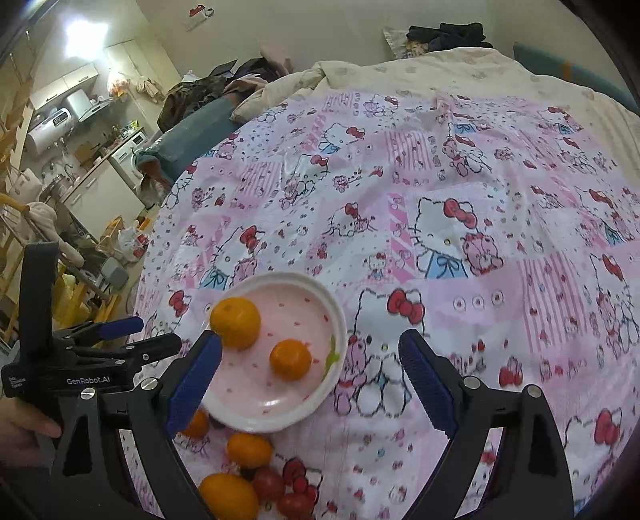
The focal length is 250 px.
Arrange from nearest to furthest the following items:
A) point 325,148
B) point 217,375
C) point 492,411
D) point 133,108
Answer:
point 492,411
point 217,375
point 325,148
point 133,108

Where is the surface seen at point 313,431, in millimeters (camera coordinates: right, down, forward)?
(3, 157, 197)

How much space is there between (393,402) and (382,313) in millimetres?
94

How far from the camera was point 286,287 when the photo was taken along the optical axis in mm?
311

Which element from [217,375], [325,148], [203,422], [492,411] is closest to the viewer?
[492,411]

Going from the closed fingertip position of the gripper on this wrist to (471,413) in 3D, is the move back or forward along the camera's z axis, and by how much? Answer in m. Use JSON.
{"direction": "back", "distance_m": 0.077}

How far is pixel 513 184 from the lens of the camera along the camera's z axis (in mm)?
251

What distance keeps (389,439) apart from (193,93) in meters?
1.054

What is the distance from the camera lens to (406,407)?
0.182 m

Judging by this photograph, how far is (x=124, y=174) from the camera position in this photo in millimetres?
1887

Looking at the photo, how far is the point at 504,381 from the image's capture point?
160 mm

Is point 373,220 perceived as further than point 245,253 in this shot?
No

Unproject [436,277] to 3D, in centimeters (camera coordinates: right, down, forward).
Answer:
(13.9, 1.2, 24.7)

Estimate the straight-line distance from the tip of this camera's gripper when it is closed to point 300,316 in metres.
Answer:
0.167

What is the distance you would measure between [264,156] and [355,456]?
582mm

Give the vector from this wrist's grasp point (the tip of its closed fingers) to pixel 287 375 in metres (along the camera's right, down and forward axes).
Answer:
(-0.024, 0.073, 0.103)

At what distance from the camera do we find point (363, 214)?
34.8 cm

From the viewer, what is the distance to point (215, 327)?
269 millimetres

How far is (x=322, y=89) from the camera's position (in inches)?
25.83

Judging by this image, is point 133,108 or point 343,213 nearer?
point 343,213

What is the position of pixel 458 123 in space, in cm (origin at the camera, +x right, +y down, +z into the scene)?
(30.6, -29.6, 37.9)

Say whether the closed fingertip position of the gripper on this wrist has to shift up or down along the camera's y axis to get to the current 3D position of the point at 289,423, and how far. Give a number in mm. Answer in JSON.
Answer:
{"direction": "down", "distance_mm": 106}

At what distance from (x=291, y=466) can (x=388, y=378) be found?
0.131 m

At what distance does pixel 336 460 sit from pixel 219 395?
0.151 metres

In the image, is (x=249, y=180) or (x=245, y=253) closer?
(x=245, y=253)

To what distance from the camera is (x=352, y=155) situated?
1.407ft

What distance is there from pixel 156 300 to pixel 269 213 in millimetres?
259
